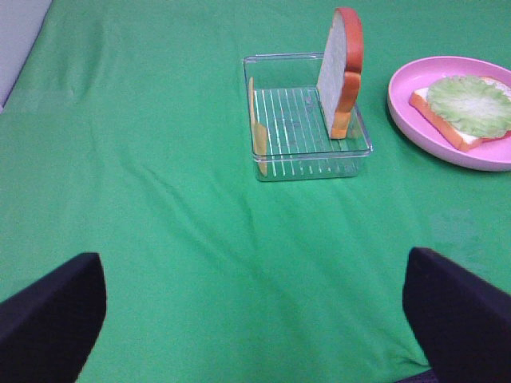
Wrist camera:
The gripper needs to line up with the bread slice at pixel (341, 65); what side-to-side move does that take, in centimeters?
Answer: right by 10.3 cm
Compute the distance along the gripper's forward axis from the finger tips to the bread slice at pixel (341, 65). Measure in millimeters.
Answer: about 355 mm
